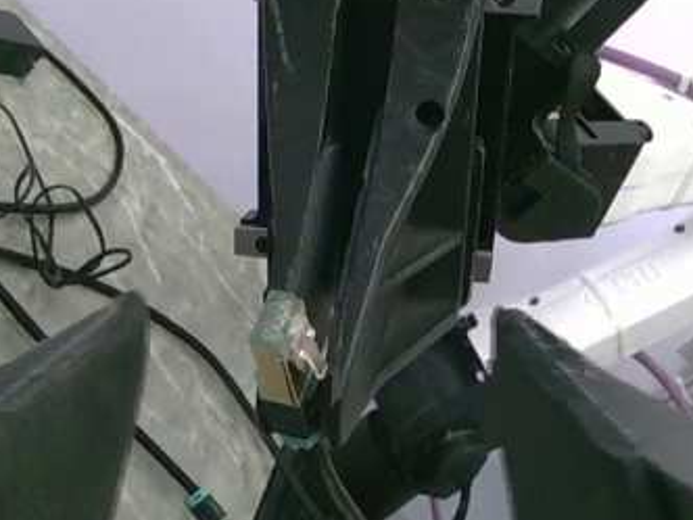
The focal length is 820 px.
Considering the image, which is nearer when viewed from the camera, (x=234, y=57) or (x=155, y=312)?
(x=155, y=312)

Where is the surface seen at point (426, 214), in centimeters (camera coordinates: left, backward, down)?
(-2.1, -21.7, -1.2)

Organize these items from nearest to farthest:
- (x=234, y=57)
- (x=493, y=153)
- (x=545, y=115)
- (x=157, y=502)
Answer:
(x=493, y=153)
(x=545, y=115)
(x=157, y=502)
(x=234, y=57)

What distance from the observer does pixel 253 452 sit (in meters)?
0.543

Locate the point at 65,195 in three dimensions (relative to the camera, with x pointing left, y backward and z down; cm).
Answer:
(19.9, -57.8, -4.6)

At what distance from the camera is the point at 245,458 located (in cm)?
53.0

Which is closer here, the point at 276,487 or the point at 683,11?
the point at 276,487

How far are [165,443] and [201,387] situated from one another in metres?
0.067

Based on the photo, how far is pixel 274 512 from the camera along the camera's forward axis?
0.506m

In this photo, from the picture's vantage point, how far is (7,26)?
2.005 ft

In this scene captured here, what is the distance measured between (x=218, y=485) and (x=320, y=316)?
342mm

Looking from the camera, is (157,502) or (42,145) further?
(42,145)

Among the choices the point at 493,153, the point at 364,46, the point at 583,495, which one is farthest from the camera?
the point at 493,153

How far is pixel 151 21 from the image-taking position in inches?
29.19

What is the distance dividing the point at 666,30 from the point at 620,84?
1.190ft

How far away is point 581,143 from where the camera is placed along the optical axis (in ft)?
1.094

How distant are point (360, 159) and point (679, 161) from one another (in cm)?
22.9

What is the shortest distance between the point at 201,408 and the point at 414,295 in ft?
1.126

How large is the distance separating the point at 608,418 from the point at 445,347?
1.324 feet

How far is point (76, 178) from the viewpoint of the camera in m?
0.602

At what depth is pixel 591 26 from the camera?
0.298 meters

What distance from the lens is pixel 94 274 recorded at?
53.4 centimetres

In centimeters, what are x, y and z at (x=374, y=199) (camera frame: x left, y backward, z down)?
(-0.7, -19.1, -1.4)
